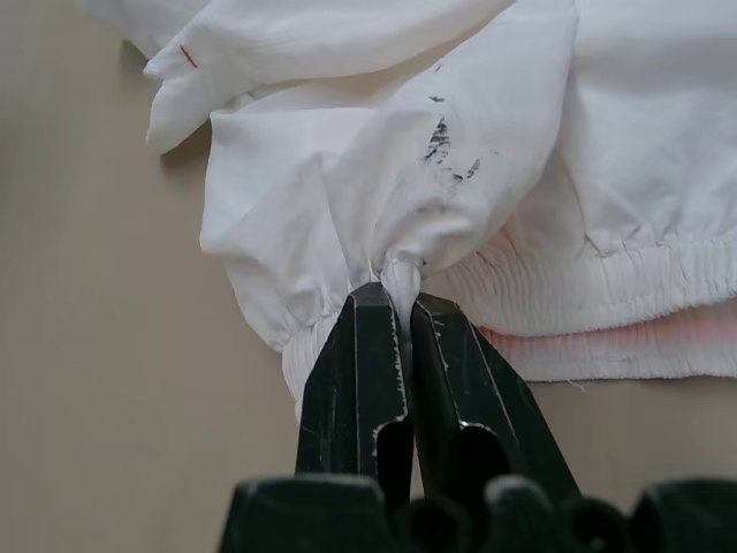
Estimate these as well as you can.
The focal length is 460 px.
Ranking the spot at pixel (473, 392) and the spot at pixel (339, 275) by depth, the farther comes out as the spot at pixel (339, 275).
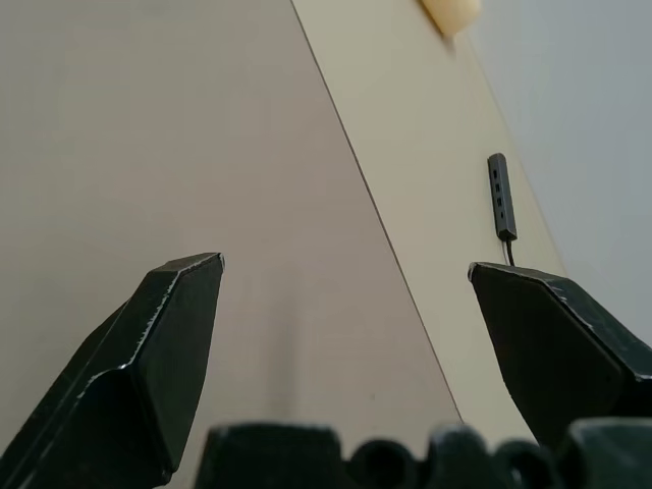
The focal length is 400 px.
Ranking the spot at pixel (320, 113) and the spot at pixel (180, 317) by depth, the farther comes out as the spot at pixel (320, 113).
